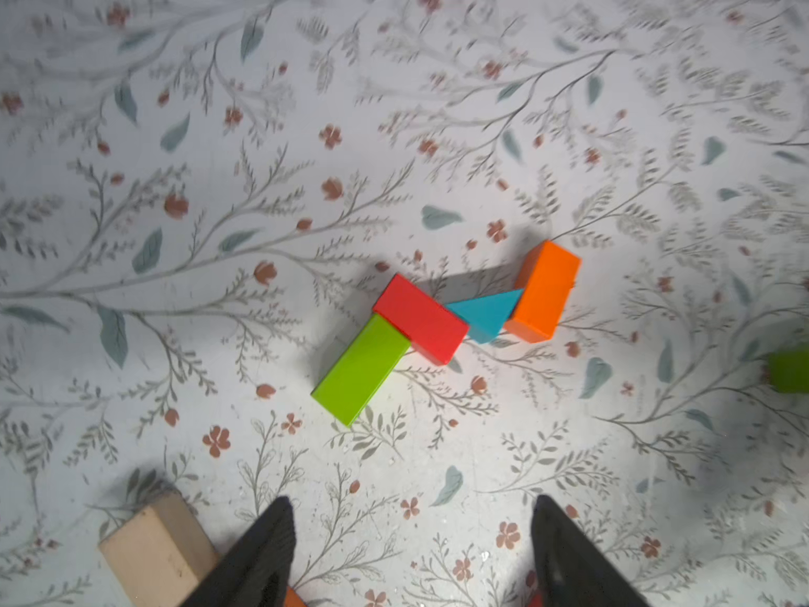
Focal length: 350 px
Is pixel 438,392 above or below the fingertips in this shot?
above

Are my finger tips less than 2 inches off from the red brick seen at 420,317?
no

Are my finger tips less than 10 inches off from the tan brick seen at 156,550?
yes

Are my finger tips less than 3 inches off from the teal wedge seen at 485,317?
no

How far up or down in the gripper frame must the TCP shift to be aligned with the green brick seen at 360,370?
down 1.4 inches

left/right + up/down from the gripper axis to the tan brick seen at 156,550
left 5.2 inches, then down 3.8 inches

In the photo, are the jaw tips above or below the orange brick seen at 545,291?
below

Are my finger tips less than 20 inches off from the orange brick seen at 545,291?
yes

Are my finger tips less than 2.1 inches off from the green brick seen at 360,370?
no

